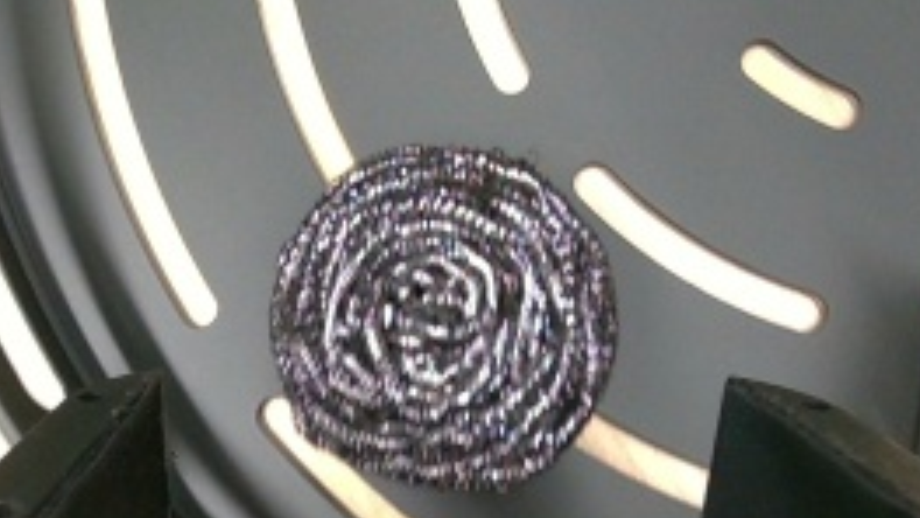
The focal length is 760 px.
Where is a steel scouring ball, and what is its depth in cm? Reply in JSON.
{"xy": [446, 316], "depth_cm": 12.1}
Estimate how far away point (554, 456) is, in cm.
12.3
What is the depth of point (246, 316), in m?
0.163
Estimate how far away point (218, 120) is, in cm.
16.2
